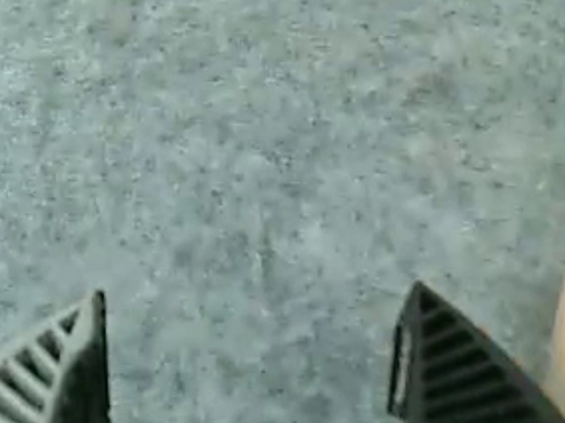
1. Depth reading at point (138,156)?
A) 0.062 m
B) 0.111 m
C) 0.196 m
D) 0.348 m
C
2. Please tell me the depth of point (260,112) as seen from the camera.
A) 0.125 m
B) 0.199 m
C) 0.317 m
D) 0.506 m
B
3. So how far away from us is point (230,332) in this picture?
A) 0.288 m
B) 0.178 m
B
